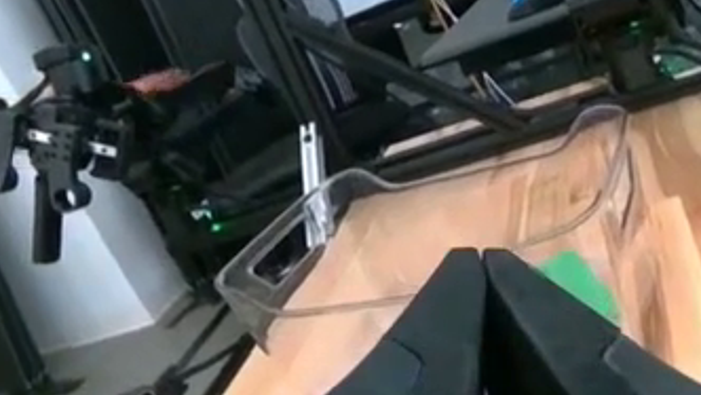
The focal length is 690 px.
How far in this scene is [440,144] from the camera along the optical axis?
2.814 ft

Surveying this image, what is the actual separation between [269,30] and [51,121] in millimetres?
281

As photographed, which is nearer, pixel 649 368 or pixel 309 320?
pixel 649 368

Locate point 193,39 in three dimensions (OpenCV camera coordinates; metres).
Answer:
(-0.651, -0.667, 2.923)

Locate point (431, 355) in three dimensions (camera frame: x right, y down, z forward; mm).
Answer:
(8, 16, 70)

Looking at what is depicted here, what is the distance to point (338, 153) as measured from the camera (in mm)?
839

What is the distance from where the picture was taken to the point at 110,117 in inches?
33.95

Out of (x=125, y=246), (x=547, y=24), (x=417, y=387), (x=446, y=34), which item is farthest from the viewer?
(x=125, y=246)

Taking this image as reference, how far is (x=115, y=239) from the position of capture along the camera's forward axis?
10.360 ft

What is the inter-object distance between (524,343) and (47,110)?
33.85 inches

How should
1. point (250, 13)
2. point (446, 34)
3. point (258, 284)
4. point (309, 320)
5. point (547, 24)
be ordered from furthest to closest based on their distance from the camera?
point (446, 34) > point (547, 24) > point (250, 13) > point (258, 284) > point (309, 320)

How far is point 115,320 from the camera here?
327.8cm

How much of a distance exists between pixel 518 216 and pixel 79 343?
10.422 ft

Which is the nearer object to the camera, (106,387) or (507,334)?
(507,334)

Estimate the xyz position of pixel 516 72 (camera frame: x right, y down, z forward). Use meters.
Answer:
(0.290, -0.217, 1.164)

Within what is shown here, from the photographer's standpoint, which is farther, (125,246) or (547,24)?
(125,246)

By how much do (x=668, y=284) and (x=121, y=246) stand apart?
9.914 feet

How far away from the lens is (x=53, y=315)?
3.325m

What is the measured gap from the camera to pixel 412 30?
357.6 cm

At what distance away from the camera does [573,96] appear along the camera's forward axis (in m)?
0.786

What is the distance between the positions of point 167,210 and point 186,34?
207.8cm

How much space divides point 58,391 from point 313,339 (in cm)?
301.5

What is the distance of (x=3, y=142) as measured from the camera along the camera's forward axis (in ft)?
2.781
